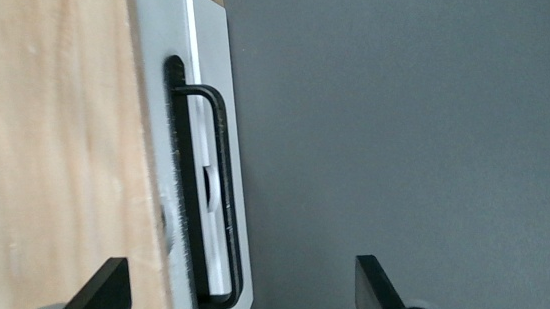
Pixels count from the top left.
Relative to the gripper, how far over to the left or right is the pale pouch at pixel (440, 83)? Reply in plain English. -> I can't see the pale pouch here.
